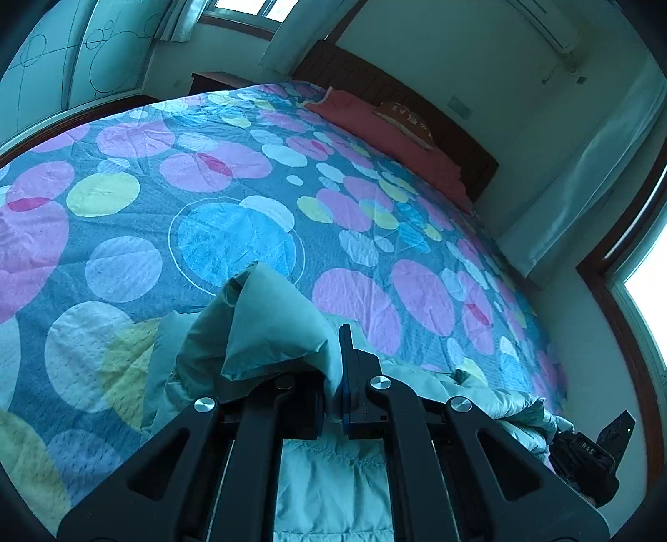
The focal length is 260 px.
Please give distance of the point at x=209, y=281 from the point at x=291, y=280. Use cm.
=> I get 9.4 cm.
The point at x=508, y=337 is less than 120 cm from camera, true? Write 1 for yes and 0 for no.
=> 1
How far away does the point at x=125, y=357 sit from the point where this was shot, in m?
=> I'd estimate 0.137 m.
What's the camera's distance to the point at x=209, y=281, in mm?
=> It's roughly 227 mm from the lens.
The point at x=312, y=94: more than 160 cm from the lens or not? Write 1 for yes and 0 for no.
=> 0
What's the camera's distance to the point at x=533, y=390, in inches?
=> 16.8 in or so.
